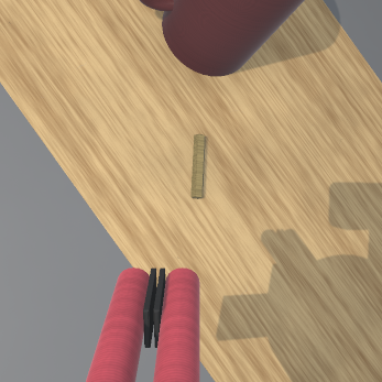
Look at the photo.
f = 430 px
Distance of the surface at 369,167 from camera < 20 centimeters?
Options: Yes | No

No

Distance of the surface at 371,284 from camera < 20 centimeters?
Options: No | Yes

No

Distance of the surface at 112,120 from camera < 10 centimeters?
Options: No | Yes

No

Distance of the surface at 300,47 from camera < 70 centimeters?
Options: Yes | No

Yes

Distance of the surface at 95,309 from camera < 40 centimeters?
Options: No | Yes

Yes

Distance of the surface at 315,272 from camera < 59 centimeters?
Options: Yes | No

Yes

